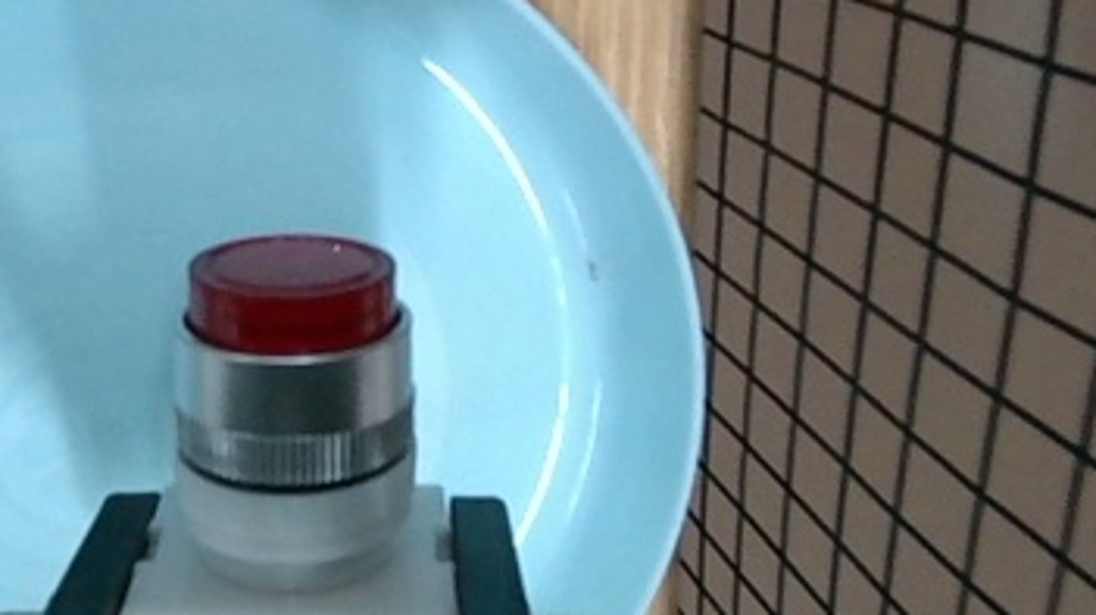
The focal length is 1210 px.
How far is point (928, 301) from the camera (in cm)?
15.8
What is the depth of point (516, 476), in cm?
20.0
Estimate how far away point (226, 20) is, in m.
0.164
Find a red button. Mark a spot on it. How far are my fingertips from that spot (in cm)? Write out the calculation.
Where the fingertips would meet: at (302, 608), depth ≈ 16.4 cm
Red button: at (266, 295), depth ≈ 13.2 cm
Ahead = object depth − fingertip depth = 13.2 − 16.4 = -3.2 cm
Right of the fingertips ≈ -0.2 cm
Down from the fingertips ≈ -4.7 cm
Distance = √(ahead² + right² + down²) = √((-3.2)² + (-0.2)² + (-4.7)²) = 5.7 cm
